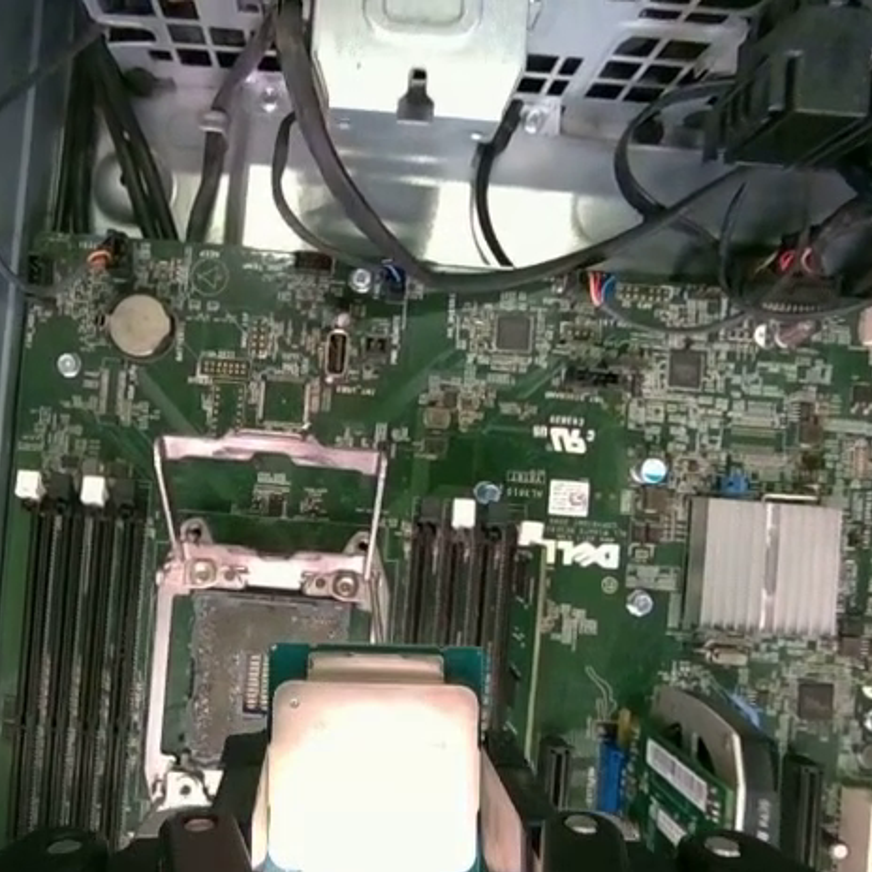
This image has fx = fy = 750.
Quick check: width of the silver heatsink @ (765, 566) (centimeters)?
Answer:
4.7
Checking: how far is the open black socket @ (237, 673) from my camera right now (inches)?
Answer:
9.6
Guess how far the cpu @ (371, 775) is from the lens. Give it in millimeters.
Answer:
148
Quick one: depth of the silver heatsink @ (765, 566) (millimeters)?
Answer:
234
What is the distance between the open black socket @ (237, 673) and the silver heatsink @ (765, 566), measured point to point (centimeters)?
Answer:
17.2
